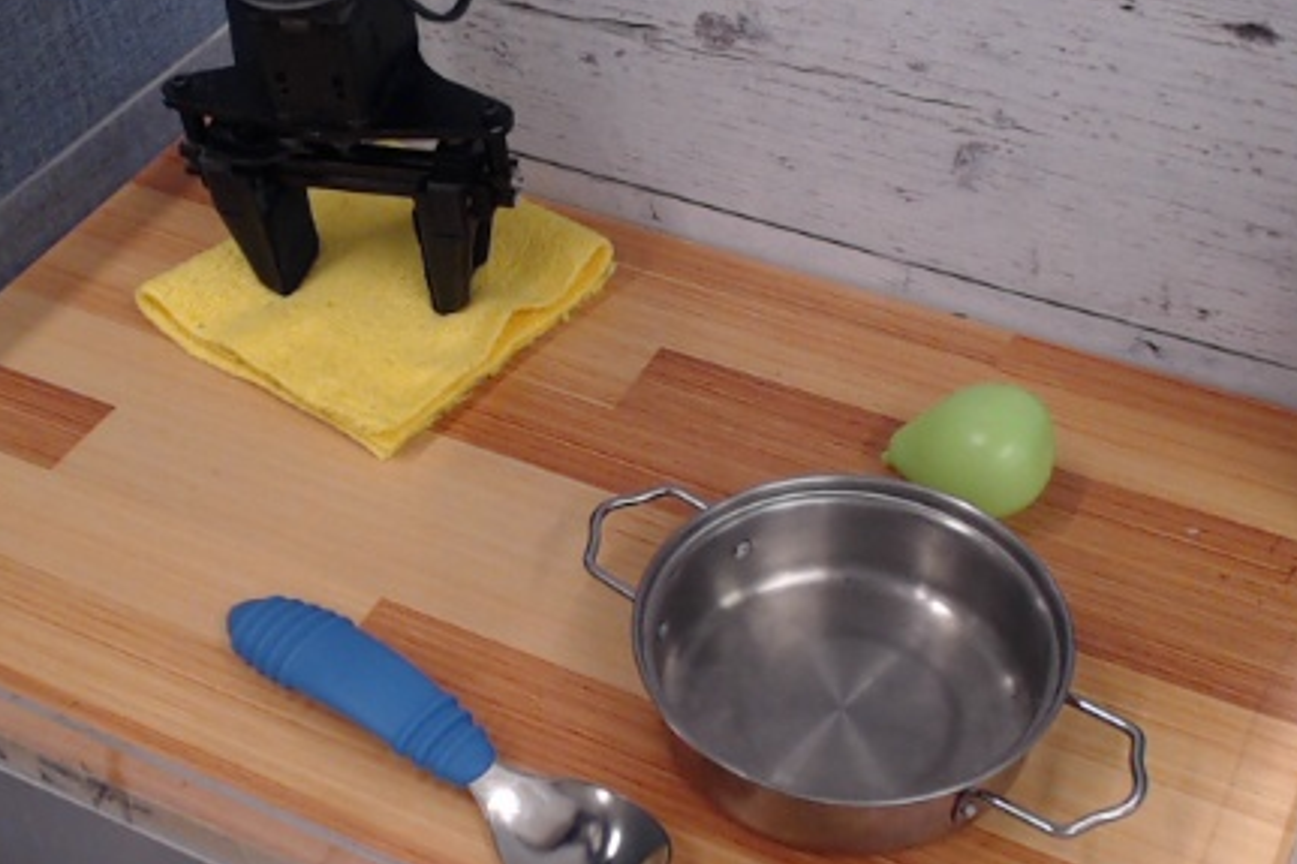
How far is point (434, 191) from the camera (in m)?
0.510
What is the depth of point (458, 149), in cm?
51.1
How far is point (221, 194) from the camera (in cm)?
53.4
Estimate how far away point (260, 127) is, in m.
0.536
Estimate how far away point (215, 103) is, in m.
0.516
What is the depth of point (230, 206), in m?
0.537
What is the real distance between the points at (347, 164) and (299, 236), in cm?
4.9
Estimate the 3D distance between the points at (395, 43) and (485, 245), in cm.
6.9
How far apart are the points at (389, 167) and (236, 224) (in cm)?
5.4
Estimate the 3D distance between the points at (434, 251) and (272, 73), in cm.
6.8
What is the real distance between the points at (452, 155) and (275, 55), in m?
0.055
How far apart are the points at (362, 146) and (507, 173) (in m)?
0.046
